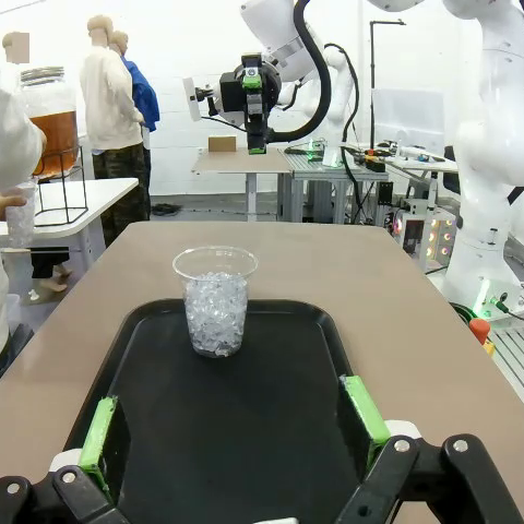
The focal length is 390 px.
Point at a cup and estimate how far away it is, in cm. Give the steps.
Location: (214, 272)
Edge pixels: (215, 246), (215, 357)
Size in the image = 357 − 246 = 111 px
True size ≈ 12.7 cm
Depth = focal length × true size / size in the image = 390 × 12.7 / 111 = 44.6 cm
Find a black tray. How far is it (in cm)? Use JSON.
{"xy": [238, 442], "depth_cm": 33.1}
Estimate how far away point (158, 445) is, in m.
0.324
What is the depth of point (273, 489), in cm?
28.5
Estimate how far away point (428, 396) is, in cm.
37.6
